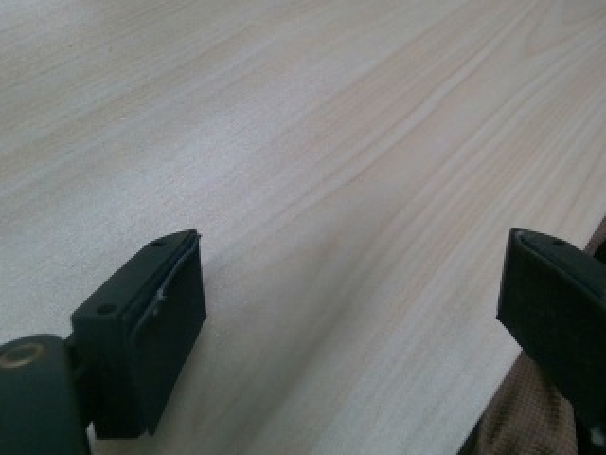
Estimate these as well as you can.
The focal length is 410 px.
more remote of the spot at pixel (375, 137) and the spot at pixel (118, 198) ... The spot at pixel (375, 137)
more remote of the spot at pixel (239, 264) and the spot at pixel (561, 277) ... The spot at pixel (239, 264)
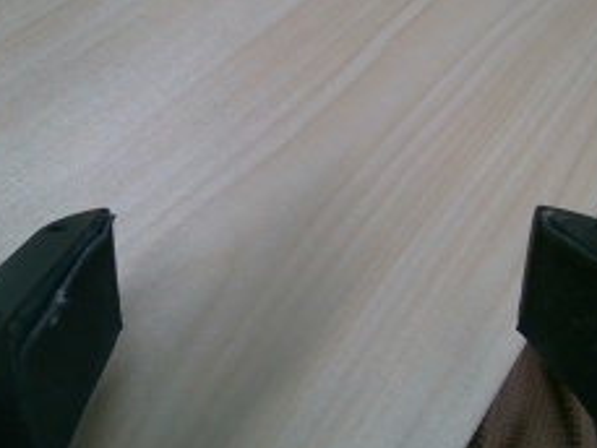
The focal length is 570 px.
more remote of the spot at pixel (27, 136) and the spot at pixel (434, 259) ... The spot at pixel (434, 259)
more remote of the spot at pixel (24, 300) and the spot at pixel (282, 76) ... The spot at pixel (282, 76)
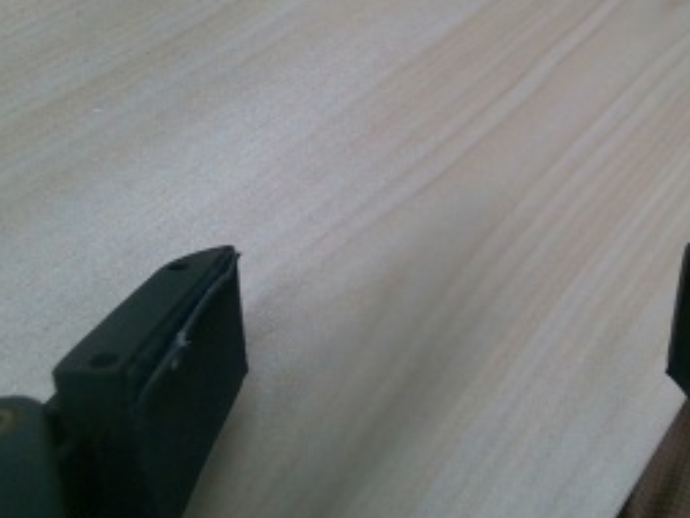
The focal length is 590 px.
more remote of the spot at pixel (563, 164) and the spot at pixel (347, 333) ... The spot at pixel (563, 164)
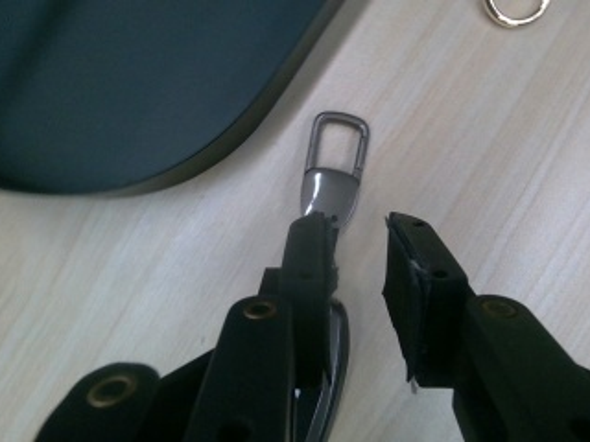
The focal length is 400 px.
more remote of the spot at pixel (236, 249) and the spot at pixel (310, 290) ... The spot at pixel (236, 249)
